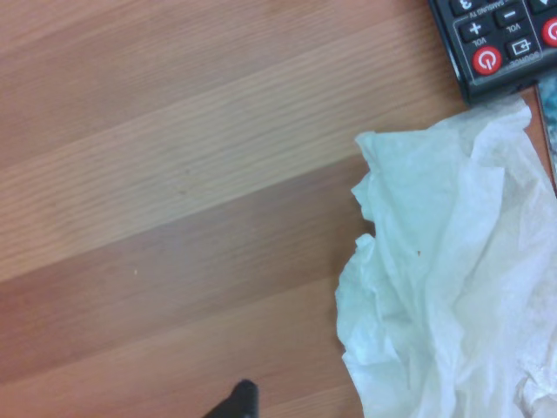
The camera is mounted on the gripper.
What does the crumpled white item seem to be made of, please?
Thin, soft paper

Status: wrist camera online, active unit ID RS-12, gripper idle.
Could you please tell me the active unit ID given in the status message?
RS-12

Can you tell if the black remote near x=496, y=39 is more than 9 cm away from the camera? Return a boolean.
True

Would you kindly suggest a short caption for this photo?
Crumpled tissue and remote on a tabletop

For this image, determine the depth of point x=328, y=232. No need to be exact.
Approximately 22 cm.

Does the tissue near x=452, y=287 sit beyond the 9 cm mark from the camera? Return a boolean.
True

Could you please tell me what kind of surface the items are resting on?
A wood-grain surface

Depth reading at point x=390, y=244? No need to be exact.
Approximately 20 cm.

